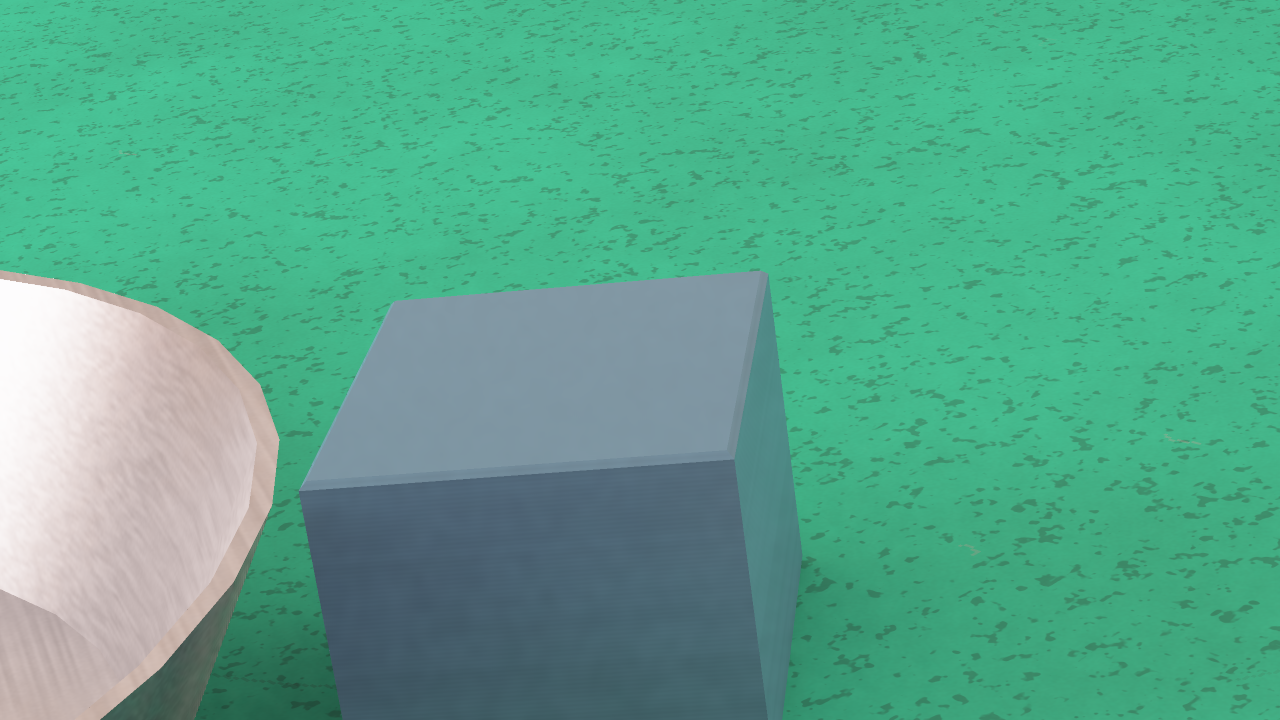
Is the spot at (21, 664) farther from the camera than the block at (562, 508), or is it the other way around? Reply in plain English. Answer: The more distant is the spot at (21, 664).
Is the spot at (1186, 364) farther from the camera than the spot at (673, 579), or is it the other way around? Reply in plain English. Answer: The more distant is the spot at (1186, 364).
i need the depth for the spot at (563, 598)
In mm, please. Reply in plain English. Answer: Close to 368 millimetres.
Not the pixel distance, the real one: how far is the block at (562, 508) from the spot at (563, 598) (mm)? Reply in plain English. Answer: Estimated: 13 millimetres.
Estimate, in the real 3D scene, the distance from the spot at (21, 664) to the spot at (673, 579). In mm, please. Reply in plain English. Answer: Estimated: 113 millimetres.
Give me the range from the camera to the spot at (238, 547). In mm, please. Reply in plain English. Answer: That's 355 millimetres.
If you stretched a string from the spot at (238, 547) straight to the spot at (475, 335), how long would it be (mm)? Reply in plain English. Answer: 63 millimetres or so.
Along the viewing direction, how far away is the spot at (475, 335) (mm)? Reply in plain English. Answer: The camera is 405 millimetres from the spot at (475, 335).
